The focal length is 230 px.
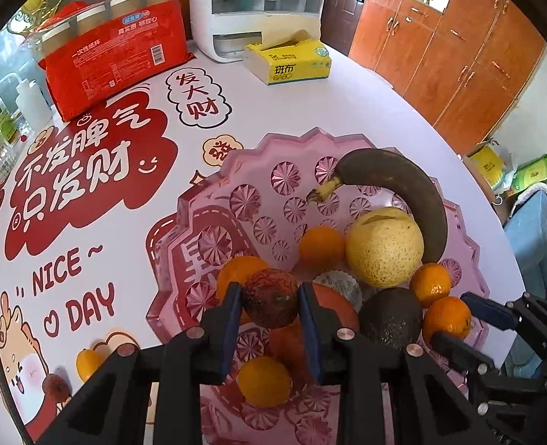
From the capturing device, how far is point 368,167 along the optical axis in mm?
185

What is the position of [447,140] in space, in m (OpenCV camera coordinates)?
(1.276, -0.607, 1.271)

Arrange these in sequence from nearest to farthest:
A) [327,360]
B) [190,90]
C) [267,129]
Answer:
[327,360]
[267,129]
[190,90]

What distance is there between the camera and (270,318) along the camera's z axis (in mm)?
109

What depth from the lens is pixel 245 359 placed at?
6.54 inches

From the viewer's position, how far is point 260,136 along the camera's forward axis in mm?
284

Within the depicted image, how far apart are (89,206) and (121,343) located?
16.4 cm

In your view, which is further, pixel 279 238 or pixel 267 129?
pixel 267 129

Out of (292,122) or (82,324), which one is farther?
(292,122)

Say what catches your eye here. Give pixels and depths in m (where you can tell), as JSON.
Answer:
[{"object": "white appliance", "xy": [256, 13]}, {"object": "tangerine", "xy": [88, 362], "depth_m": 0.121}, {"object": "wrinkled dark red fruit", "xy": [269, 302], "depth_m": 0.107}, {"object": "brown banana", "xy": [411, 190], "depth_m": 0.176}, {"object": "dark avocado", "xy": [390, 317], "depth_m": 0.142}, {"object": "pink plastic fruit bowl", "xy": [191, 217], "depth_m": 0.150}]

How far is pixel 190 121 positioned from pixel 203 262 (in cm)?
22.7

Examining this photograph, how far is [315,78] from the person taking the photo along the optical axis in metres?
0.38

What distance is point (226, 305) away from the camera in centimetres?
9.8

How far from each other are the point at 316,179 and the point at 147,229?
17.3 centimetres

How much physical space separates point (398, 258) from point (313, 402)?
0.455 ft

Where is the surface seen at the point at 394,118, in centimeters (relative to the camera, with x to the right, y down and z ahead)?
(22.2, -19.1, 35.3)

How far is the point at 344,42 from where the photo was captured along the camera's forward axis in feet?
6.75

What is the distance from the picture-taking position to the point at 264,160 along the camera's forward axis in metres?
0.19
